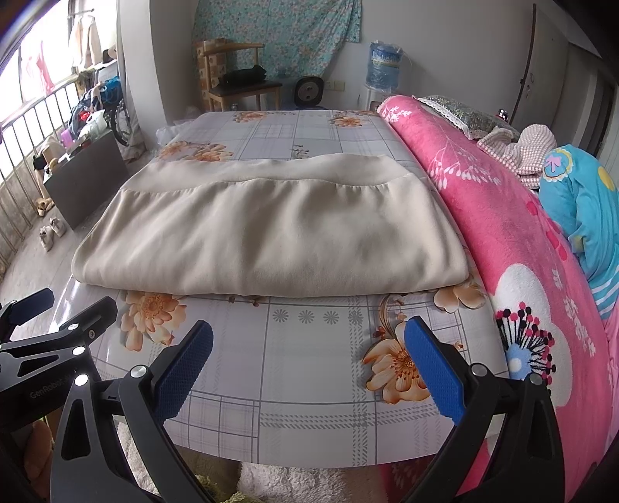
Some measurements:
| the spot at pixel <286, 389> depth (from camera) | 18.5 centimeters |
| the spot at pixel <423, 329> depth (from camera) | 9.5 centimeters |
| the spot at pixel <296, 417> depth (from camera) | 16.9 centimeters |
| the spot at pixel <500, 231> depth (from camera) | 26.6 centimeters |
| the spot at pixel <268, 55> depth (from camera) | 141.4 centimeters |
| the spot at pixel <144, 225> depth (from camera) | 26.6 centimeters |
